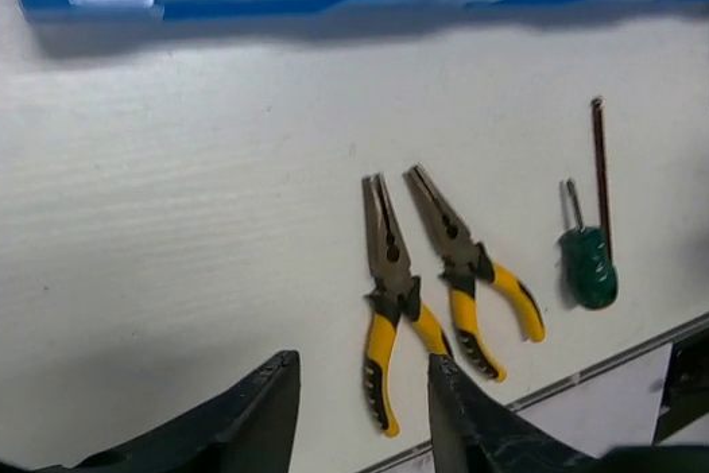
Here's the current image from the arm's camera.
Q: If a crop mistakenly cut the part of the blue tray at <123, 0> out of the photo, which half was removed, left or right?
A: left
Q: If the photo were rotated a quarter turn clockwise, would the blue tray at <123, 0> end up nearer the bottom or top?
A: top
